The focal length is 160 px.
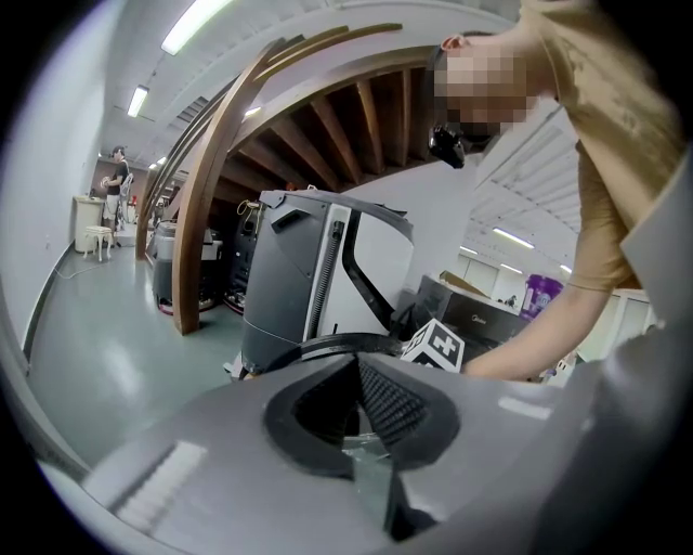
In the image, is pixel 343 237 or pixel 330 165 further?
pixel 330 165

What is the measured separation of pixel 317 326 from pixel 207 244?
1208 millimetres

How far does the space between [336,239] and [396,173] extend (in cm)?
160.0

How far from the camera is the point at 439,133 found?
0.744 feet

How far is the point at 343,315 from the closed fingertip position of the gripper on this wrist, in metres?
0.493

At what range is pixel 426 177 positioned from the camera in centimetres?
159.9

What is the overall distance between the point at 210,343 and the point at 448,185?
268.3 cm

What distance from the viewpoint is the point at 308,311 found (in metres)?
0.589

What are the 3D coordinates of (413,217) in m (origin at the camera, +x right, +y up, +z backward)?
(0.711, 0.640, -1.712)

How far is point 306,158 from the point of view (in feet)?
3.727

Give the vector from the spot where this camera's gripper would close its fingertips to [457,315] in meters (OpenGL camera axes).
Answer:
(0.303, -0.068, -0.303)

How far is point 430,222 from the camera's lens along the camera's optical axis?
1694mm

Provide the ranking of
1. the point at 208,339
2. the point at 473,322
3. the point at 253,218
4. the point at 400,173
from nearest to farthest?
the point at 473,322, the point at 208,339, the point at 253,218, the point at 400,173

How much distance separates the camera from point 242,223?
127.2cm

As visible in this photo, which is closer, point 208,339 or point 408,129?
point 208,339

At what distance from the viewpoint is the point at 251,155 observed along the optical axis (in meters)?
0.895

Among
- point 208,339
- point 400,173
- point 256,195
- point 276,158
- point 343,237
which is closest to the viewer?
point 343,237

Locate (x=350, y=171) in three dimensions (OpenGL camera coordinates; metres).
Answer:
(0.004, 1.028, -1.477)

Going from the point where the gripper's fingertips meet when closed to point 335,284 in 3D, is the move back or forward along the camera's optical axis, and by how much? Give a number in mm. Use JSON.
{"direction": "forward", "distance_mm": 468}

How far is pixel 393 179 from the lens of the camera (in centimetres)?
167.0

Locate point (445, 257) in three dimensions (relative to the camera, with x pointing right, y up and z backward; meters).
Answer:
(1.120, 0.195, -1.744)

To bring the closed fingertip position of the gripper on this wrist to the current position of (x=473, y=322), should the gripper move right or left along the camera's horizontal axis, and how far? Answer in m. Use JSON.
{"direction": "right", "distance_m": 0.351}

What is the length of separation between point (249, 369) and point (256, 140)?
1424 mm

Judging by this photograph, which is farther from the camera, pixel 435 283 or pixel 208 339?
pixel 208 339

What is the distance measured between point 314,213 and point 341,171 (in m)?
1.295

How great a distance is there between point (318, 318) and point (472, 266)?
694.2 cm

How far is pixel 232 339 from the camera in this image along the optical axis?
3.282 feet
